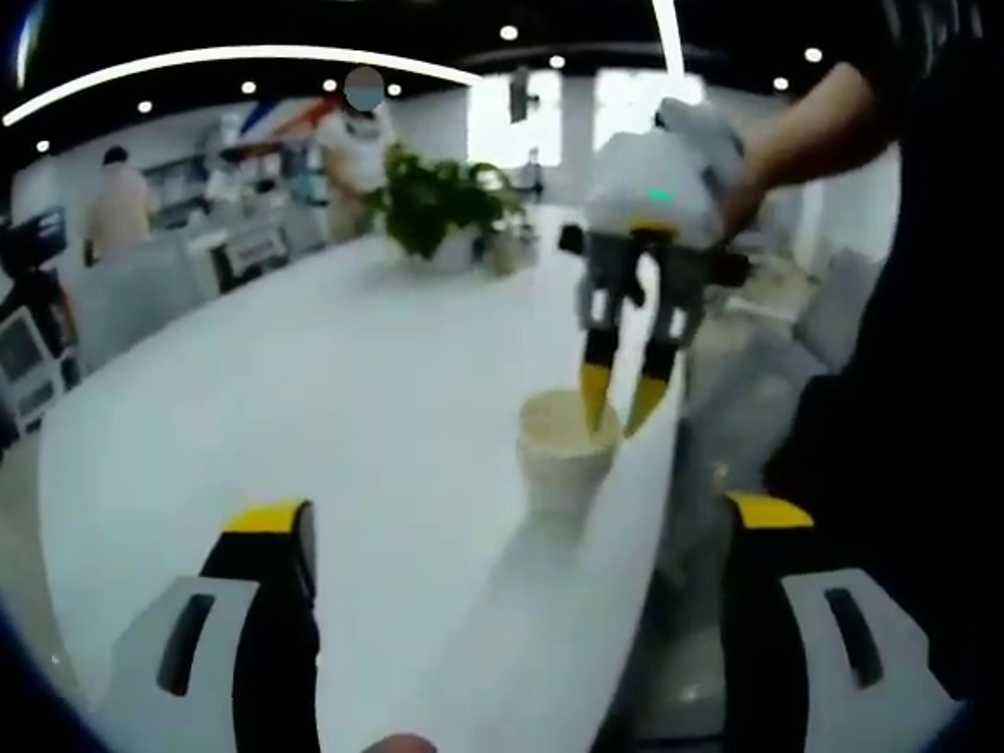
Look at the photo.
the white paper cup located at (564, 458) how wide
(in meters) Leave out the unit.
0.065
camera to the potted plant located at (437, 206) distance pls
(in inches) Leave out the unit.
30.0
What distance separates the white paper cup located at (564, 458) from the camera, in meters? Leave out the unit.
0.230
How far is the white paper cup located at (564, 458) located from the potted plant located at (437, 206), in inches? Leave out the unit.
26.7
